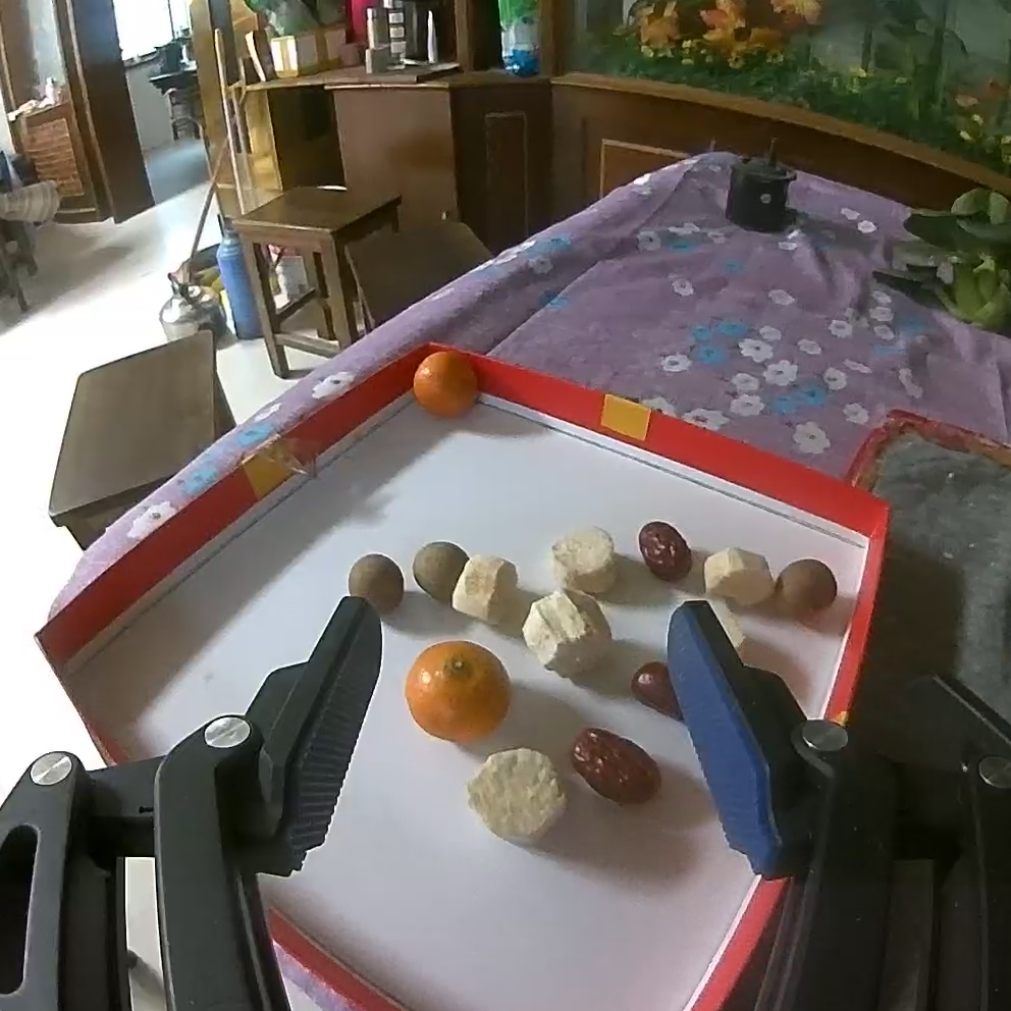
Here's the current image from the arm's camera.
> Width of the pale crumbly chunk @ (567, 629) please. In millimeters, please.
My estimate is 26 mm.
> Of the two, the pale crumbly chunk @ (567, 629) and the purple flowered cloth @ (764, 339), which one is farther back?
The purple flowered cloth is deeper.
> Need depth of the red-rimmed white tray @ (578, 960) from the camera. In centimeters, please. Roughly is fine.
About 14 cm.
